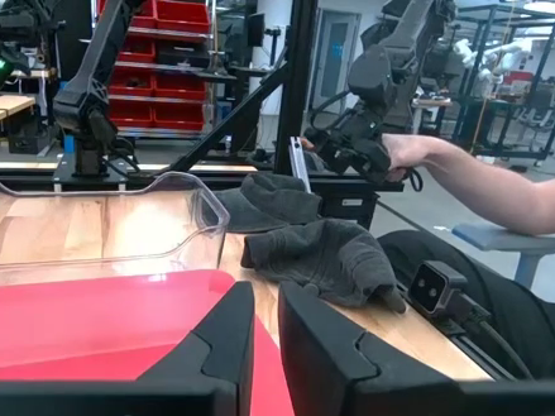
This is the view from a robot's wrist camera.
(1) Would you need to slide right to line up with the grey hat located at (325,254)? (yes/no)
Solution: Yes.
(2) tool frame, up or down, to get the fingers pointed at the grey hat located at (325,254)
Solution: You'd move down.
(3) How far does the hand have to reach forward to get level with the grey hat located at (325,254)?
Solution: About 13.8 in along the axis.
